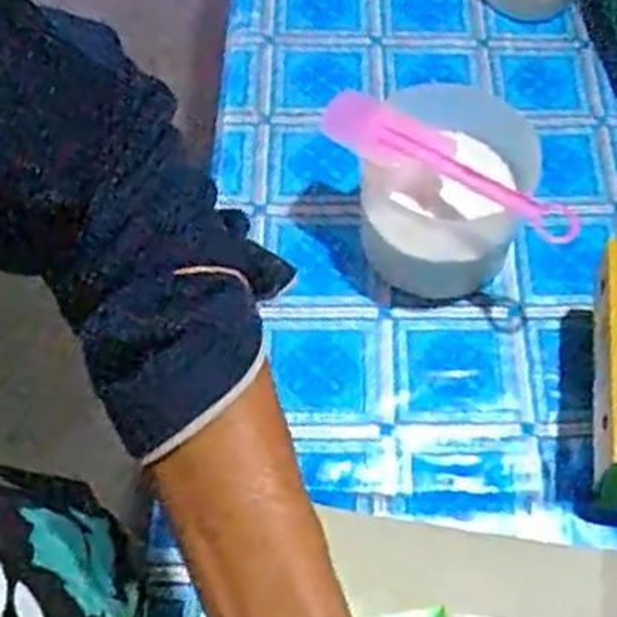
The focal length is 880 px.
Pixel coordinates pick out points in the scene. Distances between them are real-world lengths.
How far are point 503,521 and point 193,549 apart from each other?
0.958ft

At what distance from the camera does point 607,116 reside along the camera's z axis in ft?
2.505

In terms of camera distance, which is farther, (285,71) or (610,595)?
(285,71)

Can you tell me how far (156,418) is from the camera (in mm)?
353

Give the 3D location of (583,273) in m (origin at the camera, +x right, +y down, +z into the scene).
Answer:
(0.216, -0.027, 0.674)

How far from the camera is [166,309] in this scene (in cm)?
33.9

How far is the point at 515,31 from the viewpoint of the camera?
821mm

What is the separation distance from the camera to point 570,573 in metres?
0.516

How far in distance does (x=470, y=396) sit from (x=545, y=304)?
0.096 meters

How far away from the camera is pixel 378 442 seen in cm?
62.2

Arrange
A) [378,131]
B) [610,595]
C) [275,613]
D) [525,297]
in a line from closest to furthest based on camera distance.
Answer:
[275,613], [610,595], [378,131], [525,297]

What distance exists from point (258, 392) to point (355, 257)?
1.262 ft

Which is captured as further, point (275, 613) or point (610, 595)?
point (610, 595)

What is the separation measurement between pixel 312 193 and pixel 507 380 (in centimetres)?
21.8

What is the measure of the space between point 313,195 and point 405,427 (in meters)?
0.208

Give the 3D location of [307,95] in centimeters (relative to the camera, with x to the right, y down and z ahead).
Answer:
(0.0, -19.5, 80.1)

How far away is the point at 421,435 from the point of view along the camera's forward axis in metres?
0.626

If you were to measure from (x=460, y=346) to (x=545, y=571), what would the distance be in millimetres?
188

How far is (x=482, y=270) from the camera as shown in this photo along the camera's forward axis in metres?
0.691

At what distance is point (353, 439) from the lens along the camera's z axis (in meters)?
0.623

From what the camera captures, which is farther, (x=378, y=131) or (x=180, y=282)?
(x=378, y=131)

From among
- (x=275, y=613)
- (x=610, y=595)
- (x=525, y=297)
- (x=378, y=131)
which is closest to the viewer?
(x=275, y=613)

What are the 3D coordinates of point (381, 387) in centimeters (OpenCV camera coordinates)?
(5.4, 5.8, 64.5)
